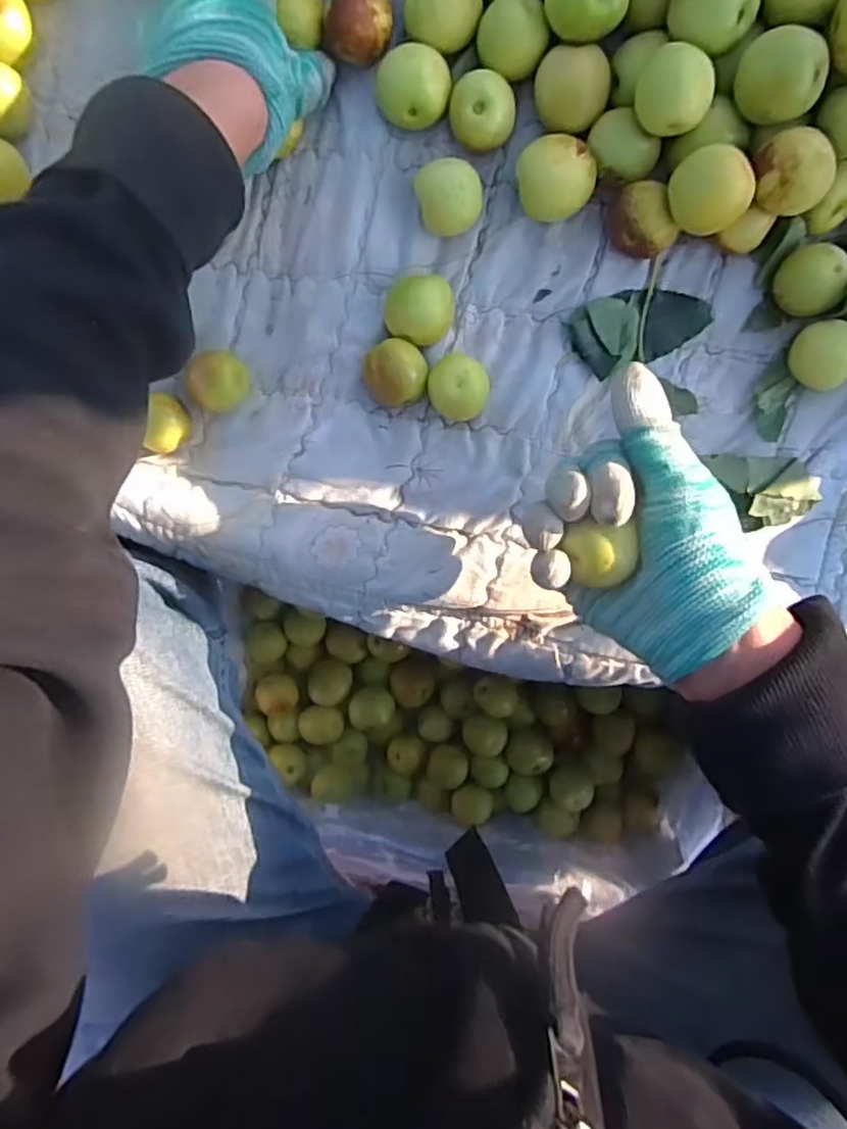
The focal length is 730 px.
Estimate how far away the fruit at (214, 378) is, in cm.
40.4
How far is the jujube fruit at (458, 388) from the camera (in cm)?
38.8
